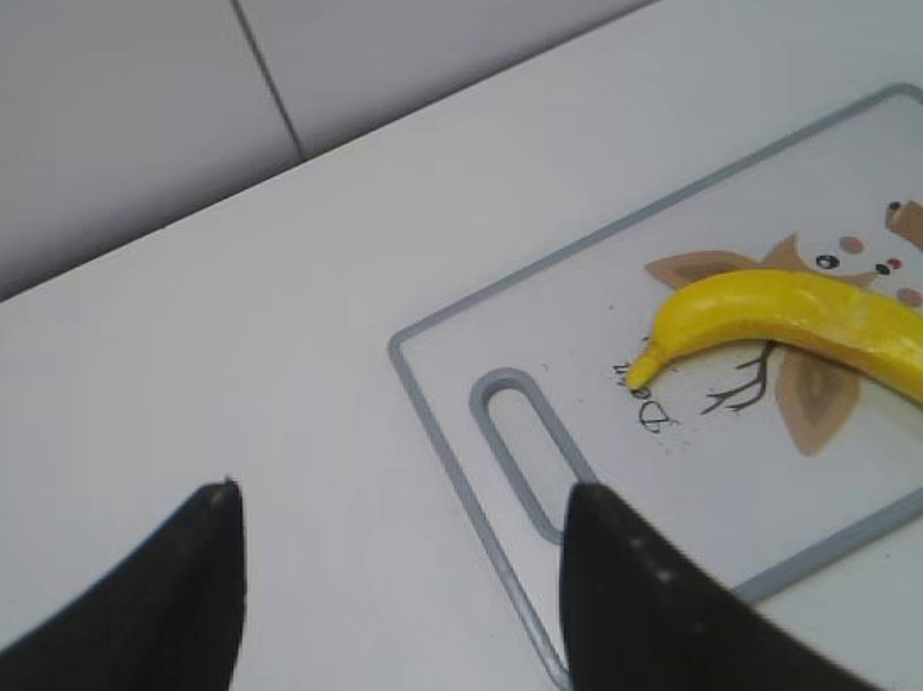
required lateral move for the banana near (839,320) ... right
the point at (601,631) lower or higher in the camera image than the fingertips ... lower
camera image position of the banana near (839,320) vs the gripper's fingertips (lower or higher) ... higher
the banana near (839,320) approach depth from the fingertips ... 0.28 meters
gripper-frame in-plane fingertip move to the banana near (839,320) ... 0.22 meters right / 0.07 meters down
